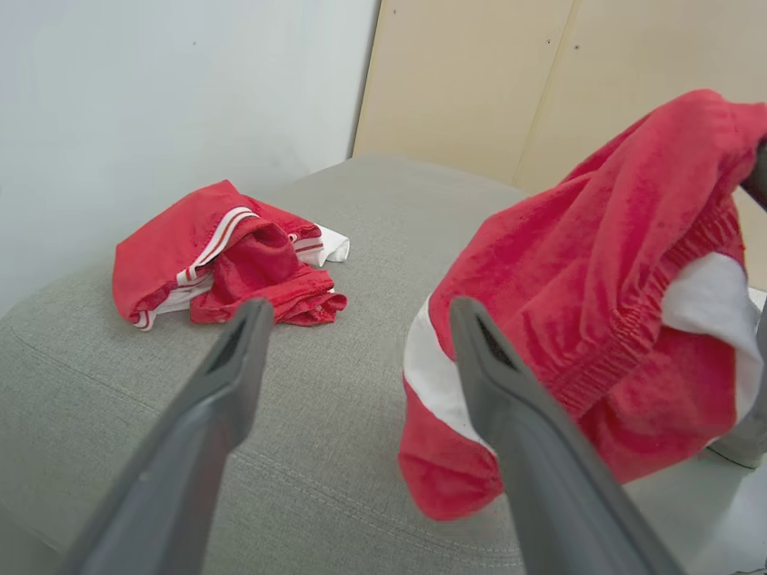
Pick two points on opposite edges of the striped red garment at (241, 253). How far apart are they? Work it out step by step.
Real size ≈ 19.5 cm
Edge pixels: (115, 257), (318, 252)
Size in the image = √((318 - 115)² + (257 - 252)²) = 203 px
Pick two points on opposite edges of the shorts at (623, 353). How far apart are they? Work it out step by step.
Real size ≈ 13.5 cm
Edge pixels: (524, 200), (691, 456)
Size in the image = √((691 - 524)² + (456 - 200)²) = 306 px
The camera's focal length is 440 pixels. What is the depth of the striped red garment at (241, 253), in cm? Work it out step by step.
Distance from the camera = focal length · real size / size in the image = 440 · 19.5 / 203 = 42.3 cm
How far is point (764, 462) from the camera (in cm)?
87.3
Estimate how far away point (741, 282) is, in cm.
17.4
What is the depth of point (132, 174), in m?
0.76
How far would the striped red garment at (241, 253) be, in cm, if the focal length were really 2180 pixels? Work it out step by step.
Distance from the camera = focal length · real size / size in the image = 2180 · 19.5 / 203 = 209.4 cm
